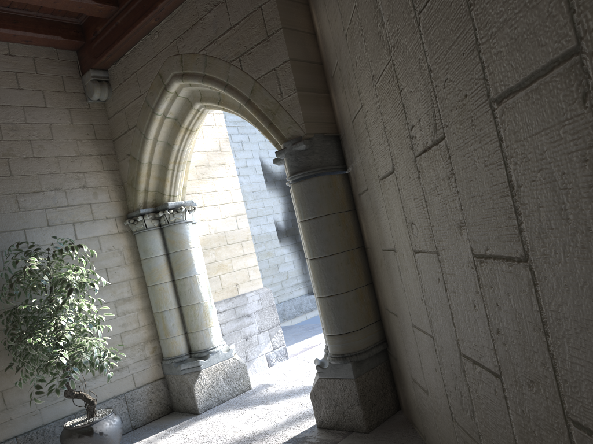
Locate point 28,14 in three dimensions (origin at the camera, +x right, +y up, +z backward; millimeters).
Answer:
(-2024, 1754, -3876)

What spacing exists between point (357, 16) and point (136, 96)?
2533 mm

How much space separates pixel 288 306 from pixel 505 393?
689cm

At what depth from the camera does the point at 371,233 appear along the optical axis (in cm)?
283

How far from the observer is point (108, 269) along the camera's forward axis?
4196 millimetres

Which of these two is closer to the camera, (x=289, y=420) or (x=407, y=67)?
(x=407, y=67)

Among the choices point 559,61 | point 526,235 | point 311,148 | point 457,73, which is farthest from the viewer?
point 311,148

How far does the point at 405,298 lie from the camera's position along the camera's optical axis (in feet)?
7.72

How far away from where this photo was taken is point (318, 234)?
118 inches

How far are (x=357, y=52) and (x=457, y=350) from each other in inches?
51.0

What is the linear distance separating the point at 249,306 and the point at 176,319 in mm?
997

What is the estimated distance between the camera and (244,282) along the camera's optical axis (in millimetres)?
5186

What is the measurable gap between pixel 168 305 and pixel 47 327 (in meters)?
1.18

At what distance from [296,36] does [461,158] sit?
6.67 ft

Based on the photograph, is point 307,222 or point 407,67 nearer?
point 407,67

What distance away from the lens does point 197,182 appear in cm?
497

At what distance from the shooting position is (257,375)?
4.98 meters

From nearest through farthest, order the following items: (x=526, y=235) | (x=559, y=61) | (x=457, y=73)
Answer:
(x=559, y=61)
(x=526, y=235)
(x=457, y=73)

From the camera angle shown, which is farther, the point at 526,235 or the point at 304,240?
the point at 304,240

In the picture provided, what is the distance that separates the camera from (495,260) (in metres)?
1.26

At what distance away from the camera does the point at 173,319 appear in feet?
14.1

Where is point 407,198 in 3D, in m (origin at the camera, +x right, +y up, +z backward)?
(0.42, 0.18, -1.93)

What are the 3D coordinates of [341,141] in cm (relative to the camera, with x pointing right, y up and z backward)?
(28, 63, -310)
